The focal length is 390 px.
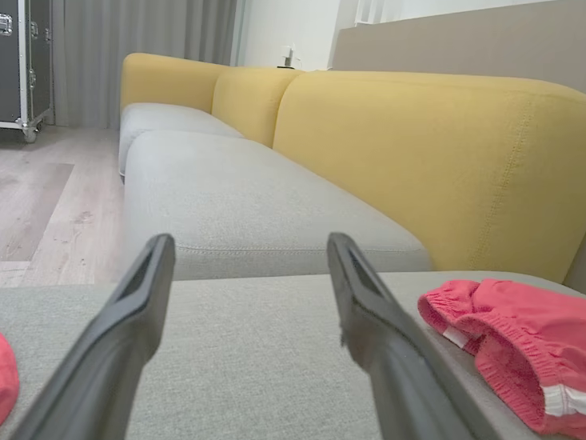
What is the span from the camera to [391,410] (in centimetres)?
6.9

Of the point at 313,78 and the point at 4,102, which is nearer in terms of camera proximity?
the point at 313,78

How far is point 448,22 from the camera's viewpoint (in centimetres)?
128.3

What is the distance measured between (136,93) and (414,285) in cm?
251.1

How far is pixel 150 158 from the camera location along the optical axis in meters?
1.065

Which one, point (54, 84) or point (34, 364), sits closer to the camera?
point (34, 364)

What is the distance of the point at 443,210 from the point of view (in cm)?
84.8

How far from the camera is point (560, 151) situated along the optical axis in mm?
755

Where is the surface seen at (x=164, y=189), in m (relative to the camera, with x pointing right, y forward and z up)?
(-0.271, 0.799, 0.065)

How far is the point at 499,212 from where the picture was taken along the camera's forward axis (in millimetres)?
775

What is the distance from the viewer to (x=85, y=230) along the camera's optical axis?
4.299 ft

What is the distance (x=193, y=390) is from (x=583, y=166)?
84.0cm

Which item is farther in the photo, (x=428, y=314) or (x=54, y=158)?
(x=54, y=158)

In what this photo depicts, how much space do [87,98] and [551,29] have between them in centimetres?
323.0

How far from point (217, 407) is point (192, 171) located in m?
0.733

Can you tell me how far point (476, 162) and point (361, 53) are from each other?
1109 millimetres

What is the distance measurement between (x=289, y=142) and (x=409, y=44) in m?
0.557

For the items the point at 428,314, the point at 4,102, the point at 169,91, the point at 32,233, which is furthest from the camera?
the point at 169,91

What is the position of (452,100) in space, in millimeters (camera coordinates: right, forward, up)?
(337, 870, 256)

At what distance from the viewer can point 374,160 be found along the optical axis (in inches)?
41.82

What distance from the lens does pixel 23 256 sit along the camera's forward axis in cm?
108.3

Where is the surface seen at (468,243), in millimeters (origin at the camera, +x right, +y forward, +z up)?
(343, 810, -46)

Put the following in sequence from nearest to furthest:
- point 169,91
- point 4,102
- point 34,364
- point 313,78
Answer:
point 34,364 < point 313,78 < point 4,102 < point 169,91
